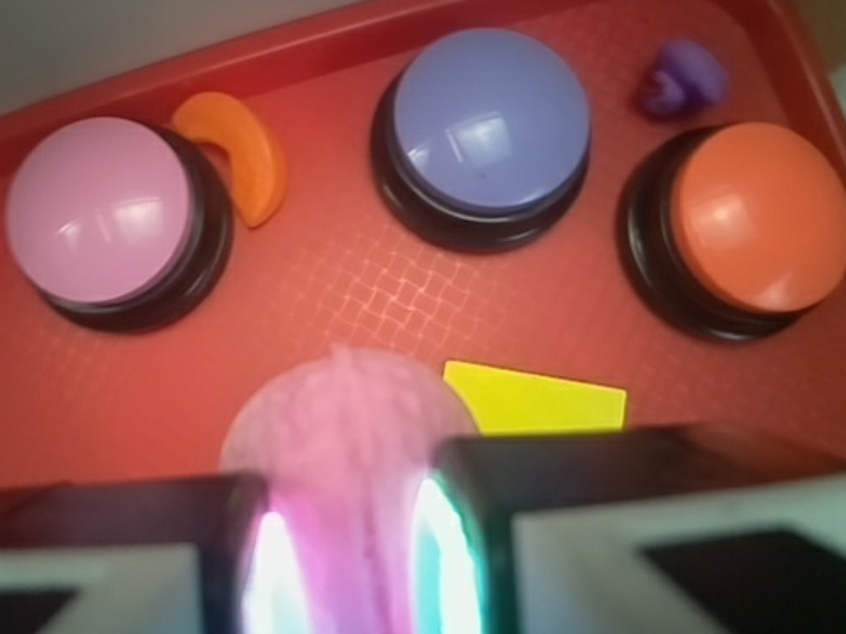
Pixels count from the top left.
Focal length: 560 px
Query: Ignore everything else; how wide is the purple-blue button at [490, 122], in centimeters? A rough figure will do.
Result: about 7 cm
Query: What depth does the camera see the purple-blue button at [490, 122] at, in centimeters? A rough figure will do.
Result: about 20 cm
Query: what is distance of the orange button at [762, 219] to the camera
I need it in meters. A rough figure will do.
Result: about 0.19 m
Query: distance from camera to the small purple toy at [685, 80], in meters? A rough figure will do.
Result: about 0.22 m
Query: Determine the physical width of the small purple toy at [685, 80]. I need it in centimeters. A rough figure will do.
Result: about 3 cm
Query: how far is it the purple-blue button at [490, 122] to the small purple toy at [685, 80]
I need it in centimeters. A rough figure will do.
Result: about 9 cm
